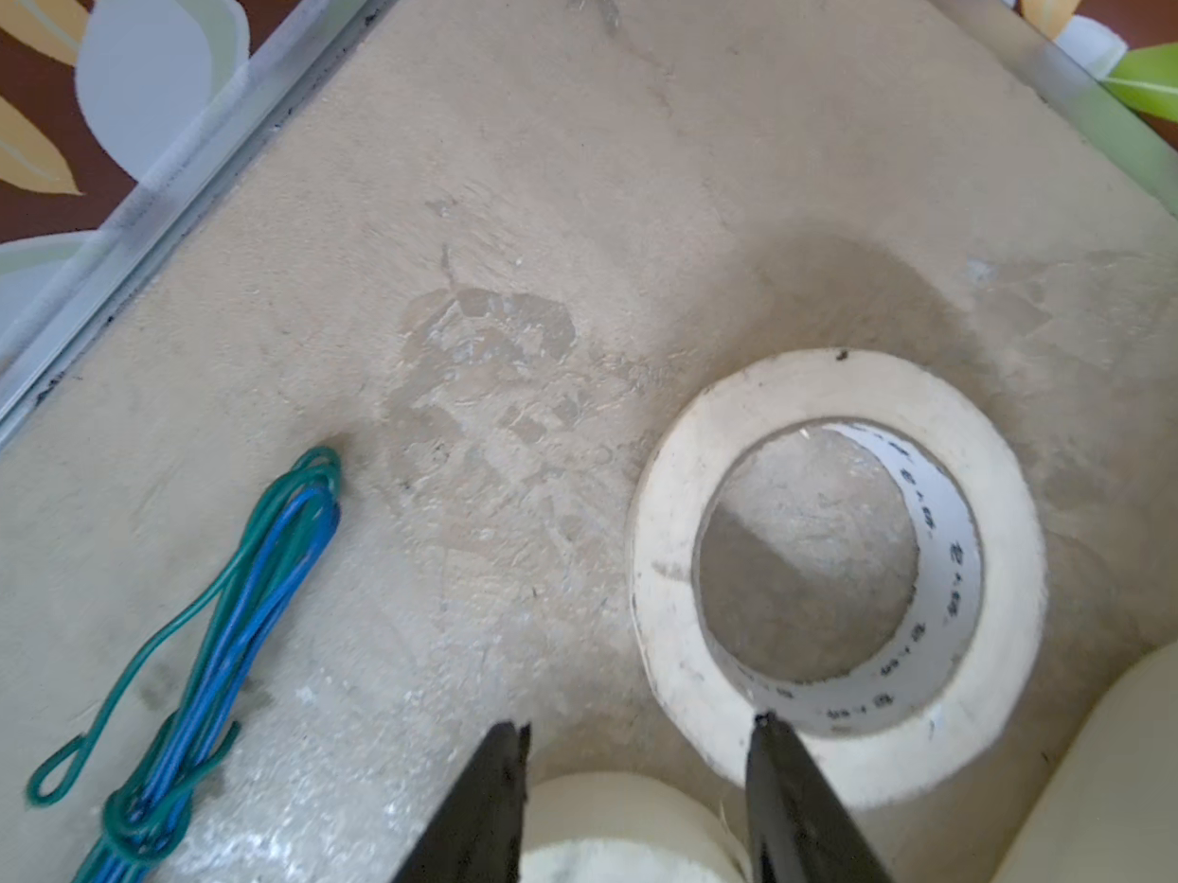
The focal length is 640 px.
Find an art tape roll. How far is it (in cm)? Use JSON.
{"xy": [891, 724], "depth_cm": 17.0}
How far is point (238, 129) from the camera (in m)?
0.253
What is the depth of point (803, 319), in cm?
21.5
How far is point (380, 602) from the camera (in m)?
0.203
